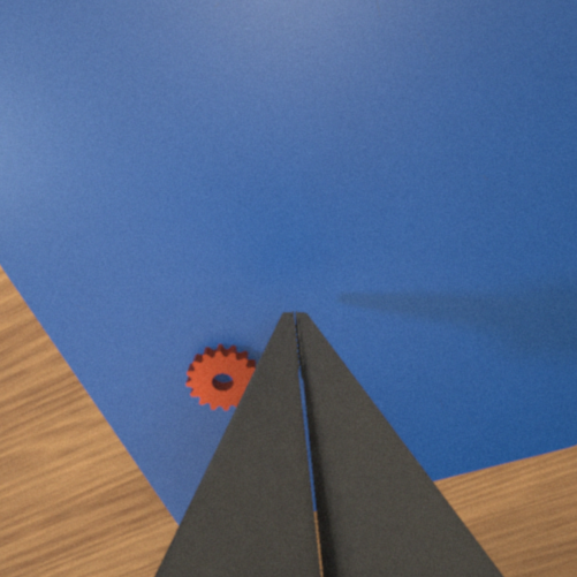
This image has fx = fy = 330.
1. Guess how far the spot at pixel <516, 519> is from the lens.
The camera depth at the spot at pixel <516, 519> is 273 mm.
2. Let me know whether the spot at pixel <93, 455> is farther from the camera than 330 mm. (Y/N)
N
3. Give me the depth of the gear at <215, 365>.
The distance between the camera and the gear at <215, 365> comes out to 184 mm.
